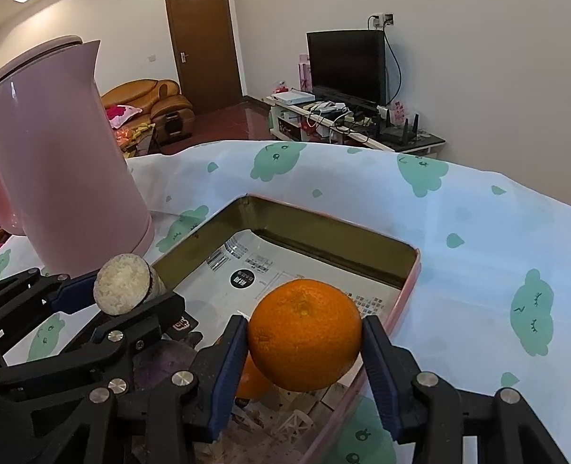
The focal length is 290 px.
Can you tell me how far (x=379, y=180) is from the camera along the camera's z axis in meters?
0.227

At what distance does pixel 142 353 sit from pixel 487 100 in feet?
4.614

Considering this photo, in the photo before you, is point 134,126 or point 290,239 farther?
point 134,126

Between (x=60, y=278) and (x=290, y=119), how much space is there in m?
2.194

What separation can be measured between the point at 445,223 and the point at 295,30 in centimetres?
264.8

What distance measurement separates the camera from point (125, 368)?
91mm

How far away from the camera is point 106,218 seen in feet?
0.755

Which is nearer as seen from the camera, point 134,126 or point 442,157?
point 442,157

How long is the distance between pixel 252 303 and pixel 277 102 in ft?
7.191

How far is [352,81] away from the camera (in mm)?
1571

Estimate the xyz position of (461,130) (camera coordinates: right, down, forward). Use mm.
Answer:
(828, -498, 1141)

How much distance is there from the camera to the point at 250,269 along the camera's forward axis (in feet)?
0.764

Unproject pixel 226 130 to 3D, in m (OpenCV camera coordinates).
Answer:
(-0.683, -1.158, 3.134)

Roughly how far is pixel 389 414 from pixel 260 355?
0.176 ft

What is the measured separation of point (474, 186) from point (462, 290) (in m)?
0.083

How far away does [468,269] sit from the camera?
18.7 cm

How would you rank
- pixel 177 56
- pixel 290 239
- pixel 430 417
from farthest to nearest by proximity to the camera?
1. pixel 177 56
2. pixel 290 239
3. pixel 430 417

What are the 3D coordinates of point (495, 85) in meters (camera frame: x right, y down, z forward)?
(0.869, -0.640, 0.875)

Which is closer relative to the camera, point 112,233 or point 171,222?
point 112,233

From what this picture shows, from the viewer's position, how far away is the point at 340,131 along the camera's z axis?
57.20 inches

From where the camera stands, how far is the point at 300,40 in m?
2.132

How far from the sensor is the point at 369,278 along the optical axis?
0.206 metres

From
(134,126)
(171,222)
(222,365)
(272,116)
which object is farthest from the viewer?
(134,126)
